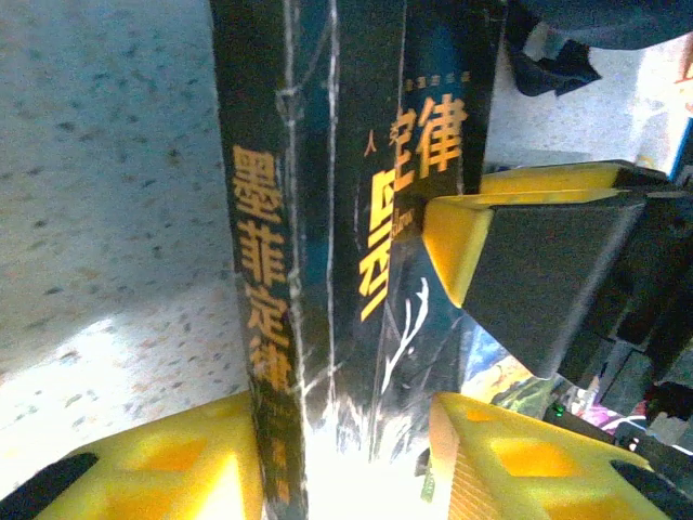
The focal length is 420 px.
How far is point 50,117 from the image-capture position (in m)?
0.08

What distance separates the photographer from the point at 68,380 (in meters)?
0.10

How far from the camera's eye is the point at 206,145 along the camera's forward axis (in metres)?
0.11

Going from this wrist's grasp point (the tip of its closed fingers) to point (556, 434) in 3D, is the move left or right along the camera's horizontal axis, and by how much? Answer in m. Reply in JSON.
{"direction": "right", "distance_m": 0.034}

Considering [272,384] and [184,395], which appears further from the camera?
[184,395]

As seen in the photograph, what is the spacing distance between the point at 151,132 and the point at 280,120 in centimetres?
6.0

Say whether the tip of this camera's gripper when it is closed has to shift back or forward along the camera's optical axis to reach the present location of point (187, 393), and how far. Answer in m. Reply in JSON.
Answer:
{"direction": "forward", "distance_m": 0.031}

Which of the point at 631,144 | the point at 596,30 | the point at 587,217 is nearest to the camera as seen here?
the point at 587,217

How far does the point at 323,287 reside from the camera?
67mm

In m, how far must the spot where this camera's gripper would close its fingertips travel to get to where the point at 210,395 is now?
0.06

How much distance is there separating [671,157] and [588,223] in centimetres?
50.9

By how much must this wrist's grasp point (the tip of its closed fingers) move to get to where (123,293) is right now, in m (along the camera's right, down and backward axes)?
(-0.056, -0.026, -0.011)

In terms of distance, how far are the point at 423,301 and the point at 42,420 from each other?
0.13m

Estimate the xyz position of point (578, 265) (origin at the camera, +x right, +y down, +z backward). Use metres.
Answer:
(0.065, 0.002, -0.117)

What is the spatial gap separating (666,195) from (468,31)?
7.9cm

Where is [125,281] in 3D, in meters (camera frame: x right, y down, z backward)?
(-0.055, 0.005, -0.103)

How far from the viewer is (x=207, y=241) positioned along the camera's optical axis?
0.12 meters

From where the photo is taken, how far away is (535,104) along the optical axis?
0.732ft

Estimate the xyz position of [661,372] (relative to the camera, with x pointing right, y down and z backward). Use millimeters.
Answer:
(81, 29, -108)

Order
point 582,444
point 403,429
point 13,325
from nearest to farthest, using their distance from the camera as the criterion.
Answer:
point 582,444 → point 13,325 → point 403,429

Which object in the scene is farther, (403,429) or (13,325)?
(403,429)

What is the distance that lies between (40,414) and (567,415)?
0.44 m

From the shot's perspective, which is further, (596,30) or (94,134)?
(596,30)

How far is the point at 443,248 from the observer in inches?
5.82

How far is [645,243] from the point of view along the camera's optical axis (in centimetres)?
11.4

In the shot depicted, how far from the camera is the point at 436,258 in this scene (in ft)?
0.50

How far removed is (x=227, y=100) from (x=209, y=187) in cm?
6.1
